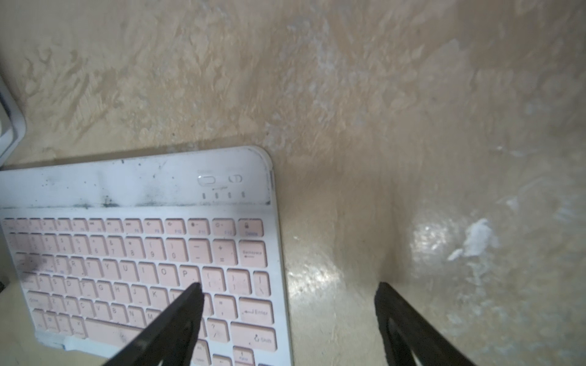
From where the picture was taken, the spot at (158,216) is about 133mm away.
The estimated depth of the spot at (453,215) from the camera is 89mm.
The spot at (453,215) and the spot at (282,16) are 113mm apart.
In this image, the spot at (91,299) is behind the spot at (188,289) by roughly 81mm.
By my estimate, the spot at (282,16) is 93mm from the camera.
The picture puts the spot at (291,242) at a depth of 112mm.
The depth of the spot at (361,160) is 95mm.
